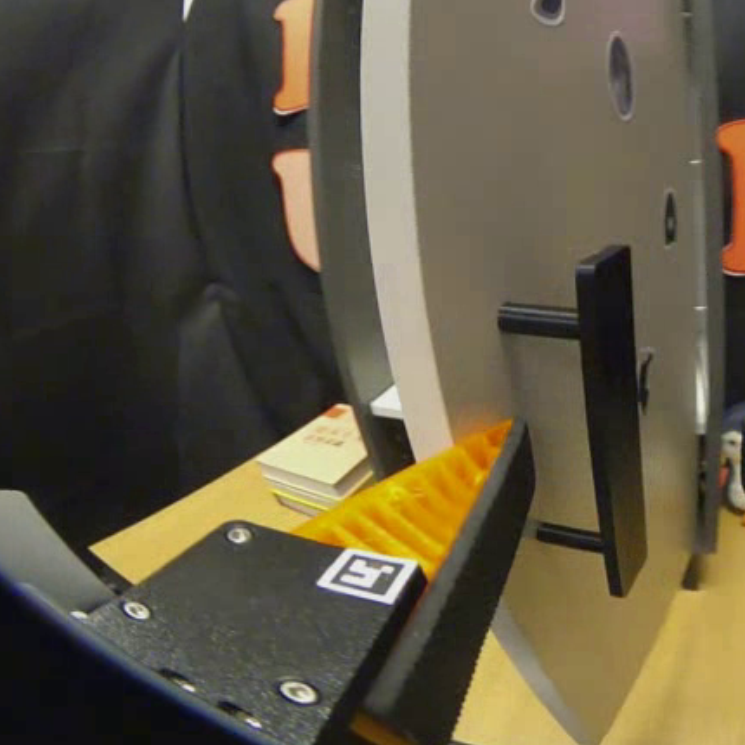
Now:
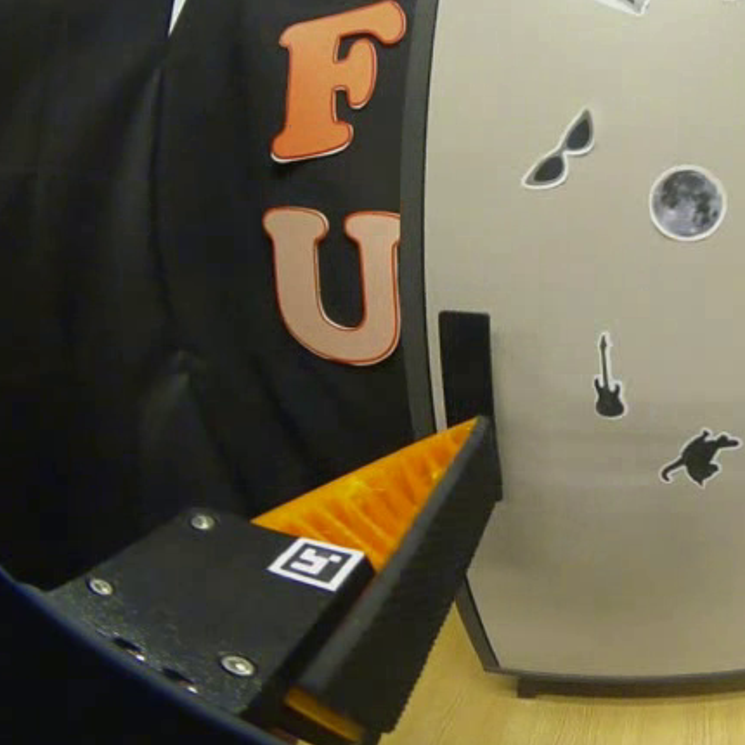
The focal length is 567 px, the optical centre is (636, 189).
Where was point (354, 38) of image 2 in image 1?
hidden
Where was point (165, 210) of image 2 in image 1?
[193, 166]
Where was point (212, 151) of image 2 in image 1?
[227, 112]
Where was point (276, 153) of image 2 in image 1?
[278, 107]
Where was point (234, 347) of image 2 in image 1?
[255, 274]
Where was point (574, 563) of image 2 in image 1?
hidden
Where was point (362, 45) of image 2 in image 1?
hidden
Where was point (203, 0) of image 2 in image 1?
out of view
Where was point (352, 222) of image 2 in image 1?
hidden
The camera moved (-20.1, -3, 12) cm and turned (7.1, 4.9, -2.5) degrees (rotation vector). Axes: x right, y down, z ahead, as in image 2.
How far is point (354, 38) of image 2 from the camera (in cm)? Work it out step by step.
In image 1: hidden, so can't triangulate
Depth: about 85.6 cm
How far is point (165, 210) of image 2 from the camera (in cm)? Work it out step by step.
In image 1: (193, 166)
Lens distortion: too large to triangulate
Depth: about 79.1 cm
